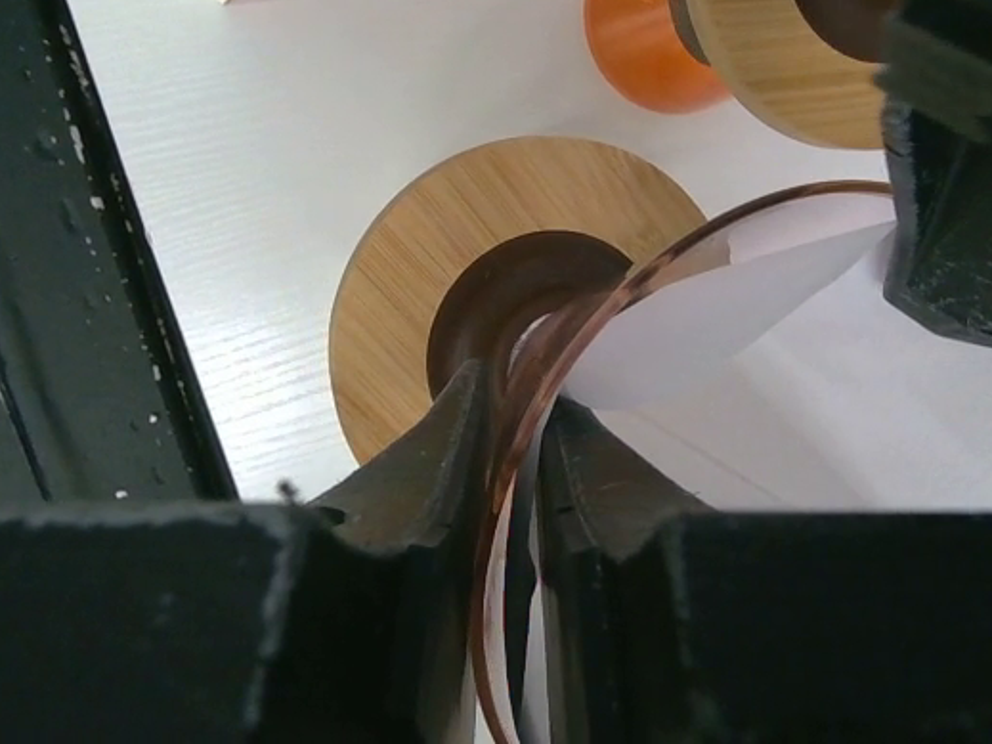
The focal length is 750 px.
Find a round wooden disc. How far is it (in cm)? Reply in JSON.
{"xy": [503, 190], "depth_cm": 19.7}
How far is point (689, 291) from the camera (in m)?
0.129
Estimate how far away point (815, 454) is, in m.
0.147
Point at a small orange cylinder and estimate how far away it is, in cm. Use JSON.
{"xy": [641, 54], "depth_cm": 30.8}
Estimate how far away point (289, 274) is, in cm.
33.2
